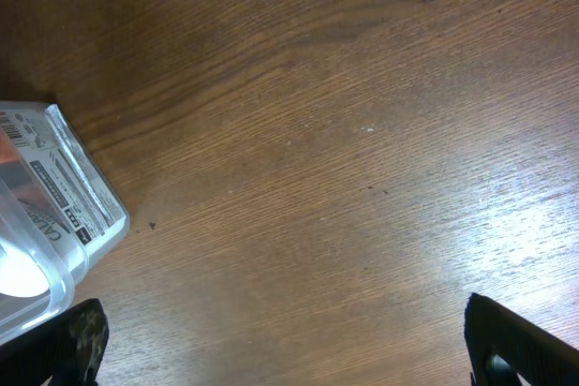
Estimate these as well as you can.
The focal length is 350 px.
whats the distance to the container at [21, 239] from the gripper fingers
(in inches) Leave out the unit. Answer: 5.6
